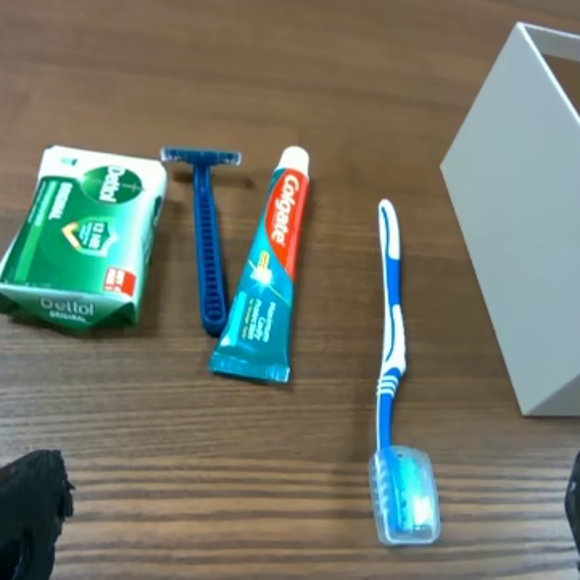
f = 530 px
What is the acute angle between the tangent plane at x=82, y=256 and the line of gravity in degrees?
about 84°
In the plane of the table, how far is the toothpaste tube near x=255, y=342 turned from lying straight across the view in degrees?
about 86°
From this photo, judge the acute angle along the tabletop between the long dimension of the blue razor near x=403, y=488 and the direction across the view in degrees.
about 88°
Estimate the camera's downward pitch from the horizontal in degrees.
about 52°
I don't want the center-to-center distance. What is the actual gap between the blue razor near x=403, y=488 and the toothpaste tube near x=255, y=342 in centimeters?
about 4 cm
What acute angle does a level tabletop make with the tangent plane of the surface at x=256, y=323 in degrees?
about 8°
